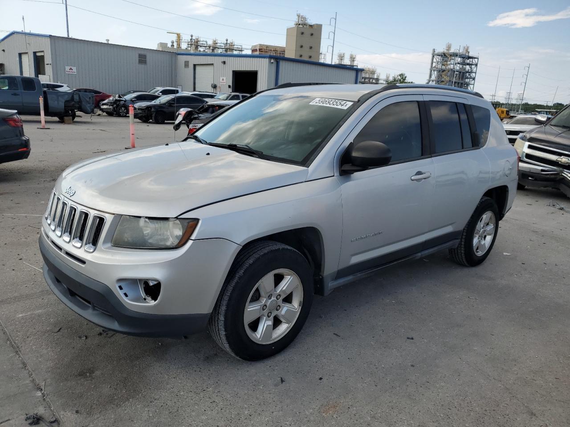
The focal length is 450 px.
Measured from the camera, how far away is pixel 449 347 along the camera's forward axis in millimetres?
3301

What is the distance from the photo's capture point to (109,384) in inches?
106

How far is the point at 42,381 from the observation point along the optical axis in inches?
105

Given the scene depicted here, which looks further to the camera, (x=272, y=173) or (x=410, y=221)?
(x=410, y=221)

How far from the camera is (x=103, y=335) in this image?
126 inches

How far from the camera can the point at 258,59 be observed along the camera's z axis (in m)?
37.6

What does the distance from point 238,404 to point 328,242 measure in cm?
121

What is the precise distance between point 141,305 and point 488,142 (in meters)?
3.92

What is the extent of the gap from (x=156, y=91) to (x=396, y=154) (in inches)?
1105

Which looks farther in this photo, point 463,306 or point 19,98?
point 19,98

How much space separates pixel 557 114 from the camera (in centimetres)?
983

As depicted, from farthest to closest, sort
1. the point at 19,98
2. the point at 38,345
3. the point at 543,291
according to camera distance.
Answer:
the point at 19,98, the point at 543,291, the point at 38,345

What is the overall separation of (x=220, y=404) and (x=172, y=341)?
78 centimetres

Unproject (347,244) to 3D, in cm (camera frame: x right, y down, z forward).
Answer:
(45, 23, 329)

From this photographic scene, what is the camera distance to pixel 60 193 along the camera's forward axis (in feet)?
9.86

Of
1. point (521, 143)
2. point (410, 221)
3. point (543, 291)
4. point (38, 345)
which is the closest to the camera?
point (38, 345)

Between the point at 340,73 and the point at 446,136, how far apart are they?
4091cm

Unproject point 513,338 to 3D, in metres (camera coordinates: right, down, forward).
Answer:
(1.77, 0.97, 3.50)

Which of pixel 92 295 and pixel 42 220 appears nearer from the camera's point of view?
pixel 92 295

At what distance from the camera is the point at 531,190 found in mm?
10250

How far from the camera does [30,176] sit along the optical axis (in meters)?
8.09

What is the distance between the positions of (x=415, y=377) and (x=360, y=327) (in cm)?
70

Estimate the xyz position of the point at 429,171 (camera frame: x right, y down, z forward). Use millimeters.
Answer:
(1245, -365, 3869)
